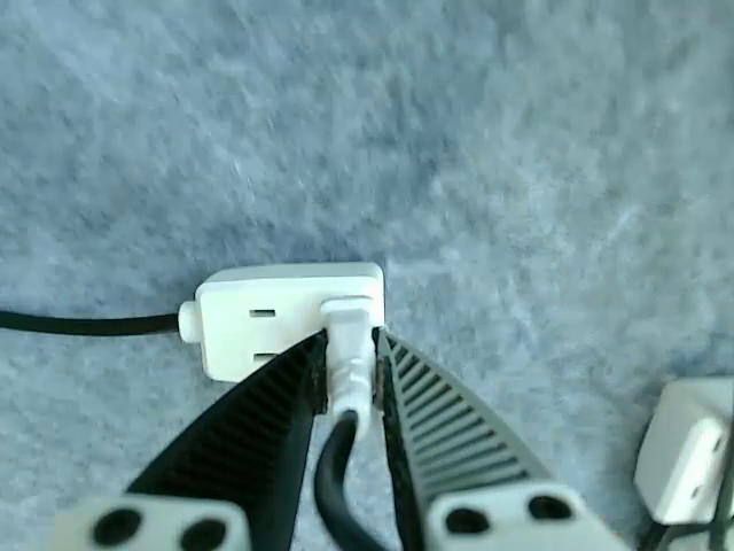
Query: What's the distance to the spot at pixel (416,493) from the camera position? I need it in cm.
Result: 8.1
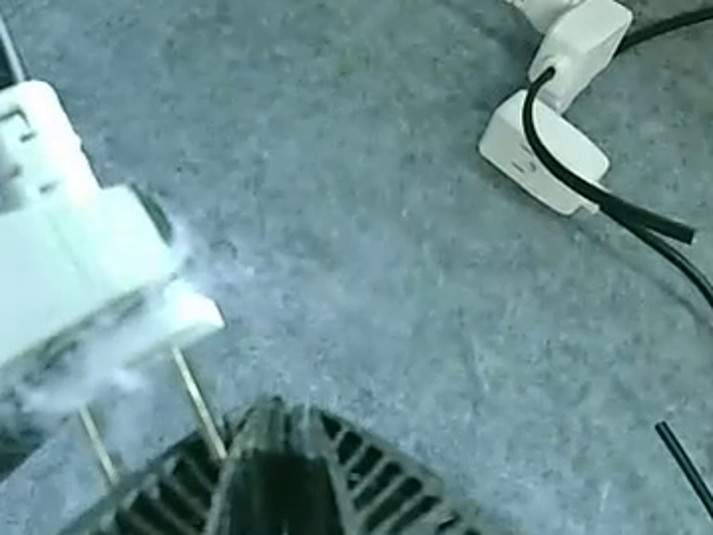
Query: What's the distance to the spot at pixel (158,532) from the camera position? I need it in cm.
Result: 9.7
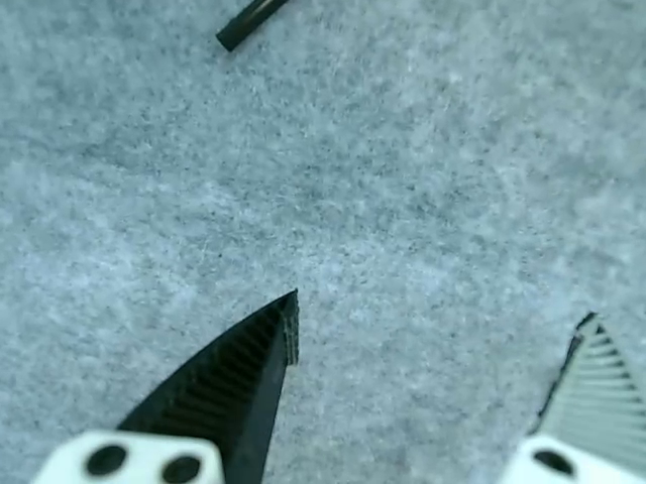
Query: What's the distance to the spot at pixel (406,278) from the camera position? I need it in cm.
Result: 13.1
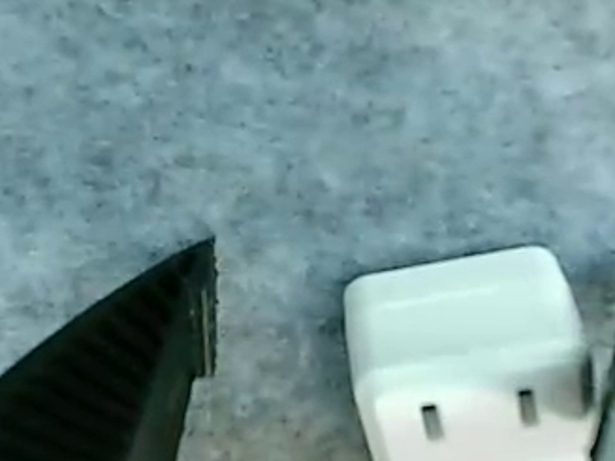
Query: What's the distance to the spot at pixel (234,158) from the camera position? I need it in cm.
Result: 11.2
